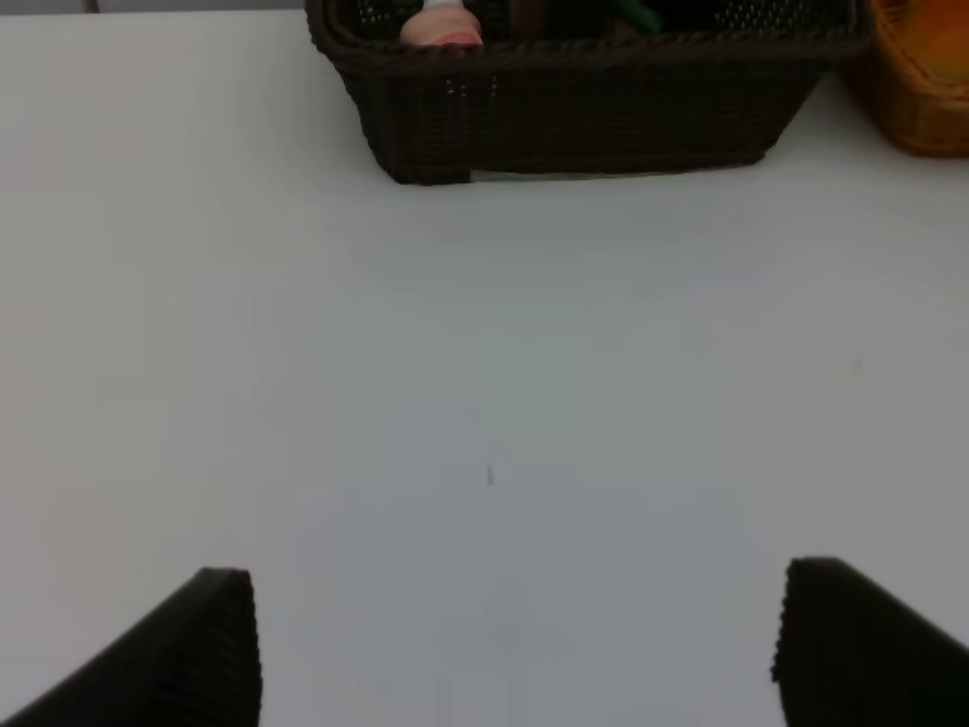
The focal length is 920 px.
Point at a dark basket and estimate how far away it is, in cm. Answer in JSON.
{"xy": [591, 106], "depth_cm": 50.8}
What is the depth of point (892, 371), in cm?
50.0
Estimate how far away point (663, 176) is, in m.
0.584
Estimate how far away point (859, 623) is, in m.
0.099
